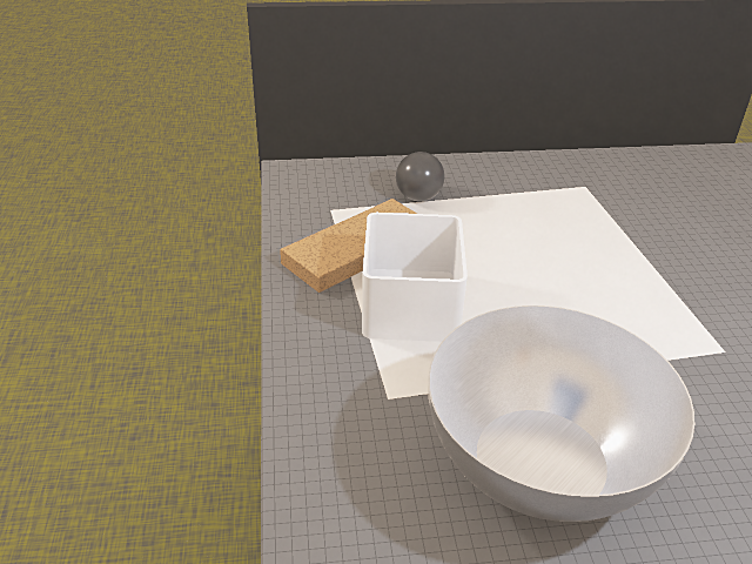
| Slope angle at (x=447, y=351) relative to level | 81 deg |
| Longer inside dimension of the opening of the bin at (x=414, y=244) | 117 millimetres |
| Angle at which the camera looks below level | 37 deg |
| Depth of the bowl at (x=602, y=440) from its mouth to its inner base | 90 millimetres |
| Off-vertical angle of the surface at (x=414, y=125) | 0 deg |
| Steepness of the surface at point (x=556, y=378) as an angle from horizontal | 50 deg |
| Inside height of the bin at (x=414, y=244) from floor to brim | 78 millimetres |
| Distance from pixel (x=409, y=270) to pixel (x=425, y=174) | 157 millimetres |
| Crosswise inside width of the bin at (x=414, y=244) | 99 millimetres |
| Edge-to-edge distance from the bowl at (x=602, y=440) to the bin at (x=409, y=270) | 65 millimetres |
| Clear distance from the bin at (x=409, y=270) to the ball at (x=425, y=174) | 137 millimetres |
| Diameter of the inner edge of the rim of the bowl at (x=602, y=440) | 213 millimetres |
